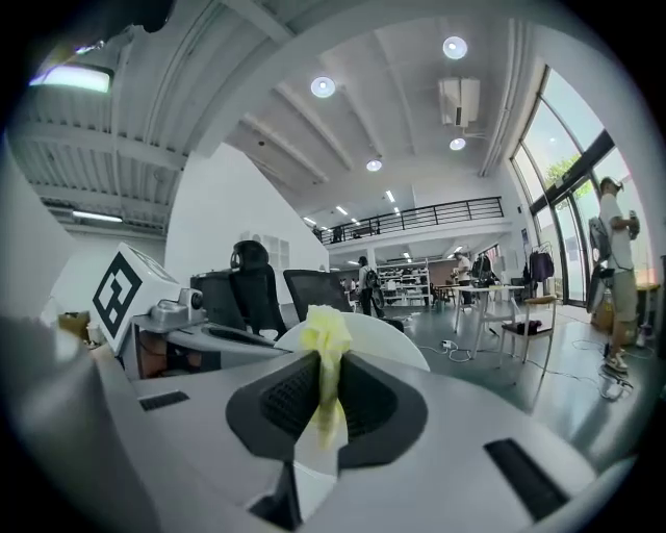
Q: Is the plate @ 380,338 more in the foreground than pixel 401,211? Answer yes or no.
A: Yes
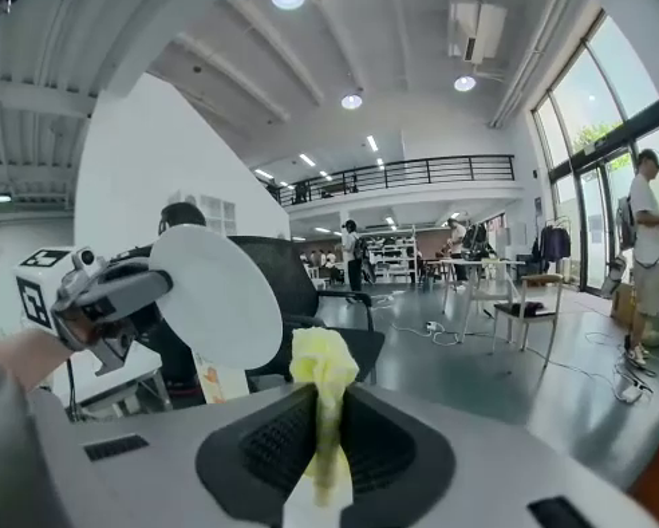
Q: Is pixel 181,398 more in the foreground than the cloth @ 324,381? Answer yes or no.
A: No
